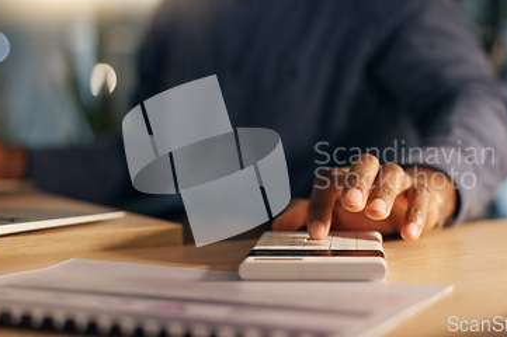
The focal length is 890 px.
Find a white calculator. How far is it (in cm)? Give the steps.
Position in the image: (315, 257)
Opposite edges: (243, 260), (382, 256)
Size in pixels = √((382 − 243)² + (260 − 256)²) = 139 px
Actual size ≈ 10.3 cm
Distance from the camera = focal length × actual size / size in pixels = 890 × 10.3 / 139 = 65.9 cm
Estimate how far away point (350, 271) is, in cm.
64.2
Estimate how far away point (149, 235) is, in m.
0.816
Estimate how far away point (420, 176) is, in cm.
83.4
